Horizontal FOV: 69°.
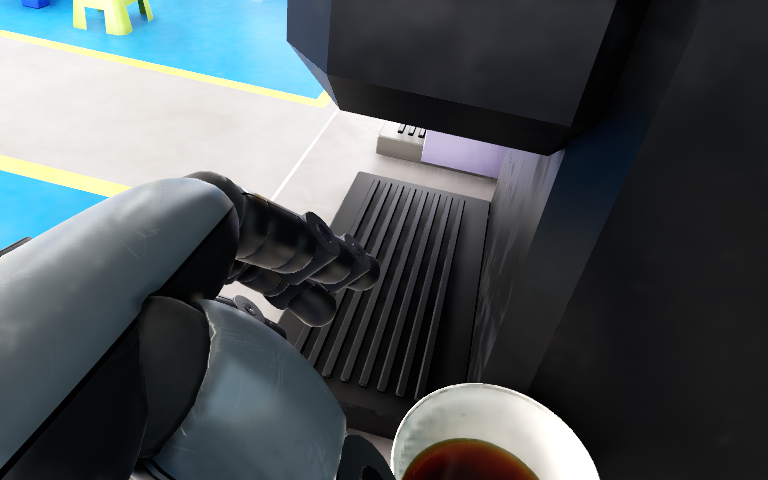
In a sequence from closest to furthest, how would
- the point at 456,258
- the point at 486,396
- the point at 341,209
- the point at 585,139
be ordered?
the point at 585,139, the point at 486,396, the point at 456,258, the point at 341,209

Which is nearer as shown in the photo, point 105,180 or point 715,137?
point 715,137

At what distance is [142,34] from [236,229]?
10.486ft

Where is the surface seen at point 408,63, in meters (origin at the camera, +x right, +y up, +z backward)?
(0.009, 0.062, -0.196)

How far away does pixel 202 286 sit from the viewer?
0.101 metres

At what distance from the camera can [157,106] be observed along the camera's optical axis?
228.6 centimetres

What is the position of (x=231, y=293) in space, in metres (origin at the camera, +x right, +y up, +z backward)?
(-0.124, -0.043, -0.452)

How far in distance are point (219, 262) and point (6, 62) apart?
9.601 feet

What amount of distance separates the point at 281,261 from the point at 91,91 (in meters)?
2.539

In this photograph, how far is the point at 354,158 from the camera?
25.48 inches

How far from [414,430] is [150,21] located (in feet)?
10.905

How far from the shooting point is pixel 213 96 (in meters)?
2.423

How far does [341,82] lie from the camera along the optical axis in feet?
0.687

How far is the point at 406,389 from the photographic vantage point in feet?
1.195

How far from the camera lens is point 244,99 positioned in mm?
2439

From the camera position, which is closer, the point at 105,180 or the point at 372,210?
the point at 372,210

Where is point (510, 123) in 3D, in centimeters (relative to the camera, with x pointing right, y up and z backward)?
(4.7, 4.3, -20.7)

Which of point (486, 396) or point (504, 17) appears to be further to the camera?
point (486, 396)

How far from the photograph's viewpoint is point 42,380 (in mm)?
61

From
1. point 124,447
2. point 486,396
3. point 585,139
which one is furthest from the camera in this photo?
point 486,396

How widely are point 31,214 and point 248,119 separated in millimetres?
910

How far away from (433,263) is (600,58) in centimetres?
29.8

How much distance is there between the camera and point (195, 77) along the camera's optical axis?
8.370 feet
